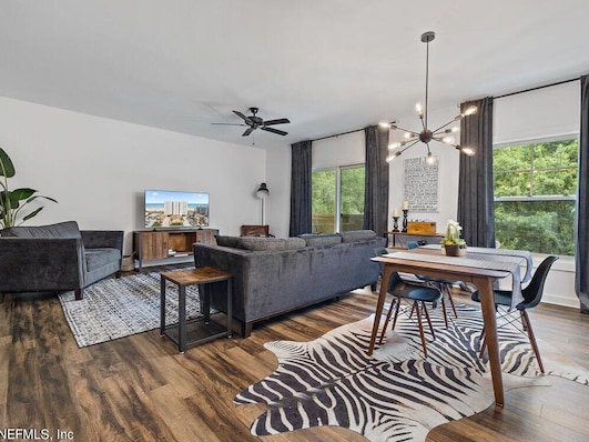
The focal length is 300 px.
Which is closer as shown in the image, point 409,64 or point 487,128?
point 409,64

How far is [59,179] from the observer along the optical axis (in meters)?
4.96

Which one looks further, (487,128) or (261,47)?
(487,128)

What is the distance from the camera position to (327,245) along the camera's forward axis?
331 cm

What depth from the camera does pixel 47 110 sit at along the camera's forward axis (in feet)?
15.8

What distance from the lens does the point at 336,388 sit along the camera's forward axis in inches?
75.2

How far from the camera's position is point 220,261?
2.87m

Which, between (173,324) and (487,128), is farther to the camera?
(487,128)

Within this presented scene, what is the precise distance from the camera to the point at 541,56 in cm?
290

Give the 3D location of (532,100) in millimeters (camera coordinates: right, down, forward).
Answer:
(3051, -1538, 3681)

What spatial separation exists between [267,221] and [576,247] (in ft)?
19.3

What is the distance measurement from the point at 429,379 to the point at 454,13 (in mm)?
2746

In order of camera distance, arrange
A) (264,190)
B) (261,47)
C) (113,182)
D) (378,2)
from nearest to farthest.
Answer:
(378,2) < (261,47) < (113,182) < (264,190)

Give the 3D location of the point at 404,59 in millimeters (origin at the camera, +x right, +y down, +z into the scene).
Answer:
(1138, -1666, 3028)

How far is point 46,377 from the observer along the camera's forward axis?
80.6 inches

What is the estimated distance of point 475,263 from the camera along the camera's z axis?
211cm

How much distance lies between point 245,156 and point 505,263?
6.14 metres

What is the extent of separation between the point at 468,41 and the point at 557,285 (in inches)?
121

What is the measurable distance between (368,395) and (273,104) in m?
3.92

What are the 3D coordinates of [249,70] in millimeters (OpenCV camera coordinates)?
(-506, -1699, 3394)

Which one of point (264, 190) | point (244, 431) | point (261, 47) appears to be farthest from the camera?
point (264, 190)

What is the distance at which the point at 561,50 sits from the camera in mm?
2794

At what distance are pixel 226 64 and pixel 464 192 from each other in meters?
3.50
